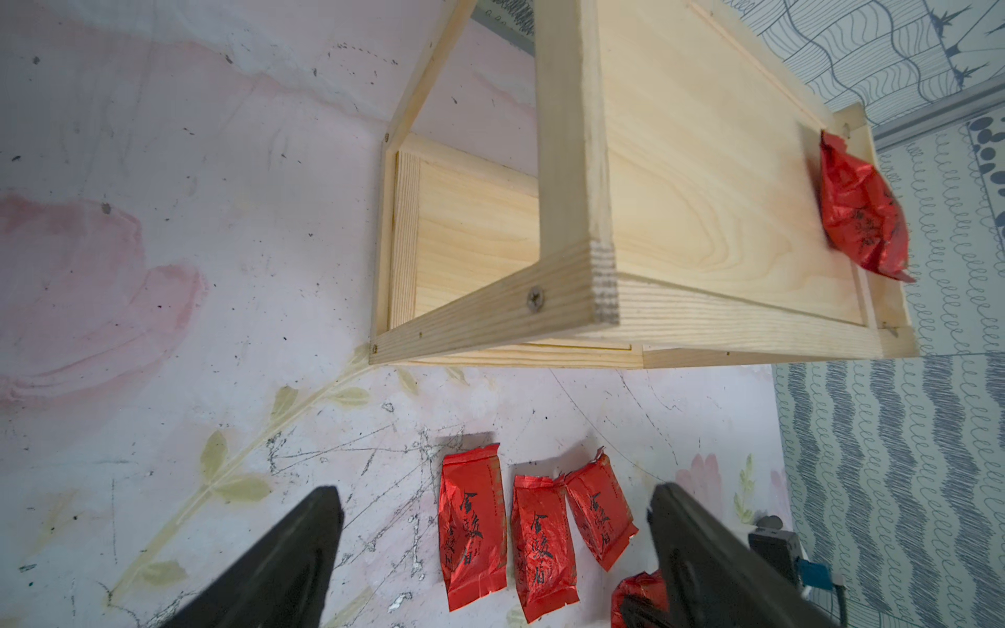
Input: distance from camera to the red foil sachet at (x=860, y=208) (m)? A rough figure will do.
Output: 0.22m or so.
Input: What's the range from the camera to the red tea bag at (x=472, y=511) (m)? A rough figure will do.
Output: Estimated at 0.27m.
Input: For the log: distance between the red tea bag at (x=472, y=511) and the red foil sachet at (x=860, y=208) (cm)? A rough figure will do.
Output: ~32cm
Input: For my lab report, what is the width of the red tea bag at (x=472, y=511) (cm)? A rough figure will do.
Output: It's about 5cm across.
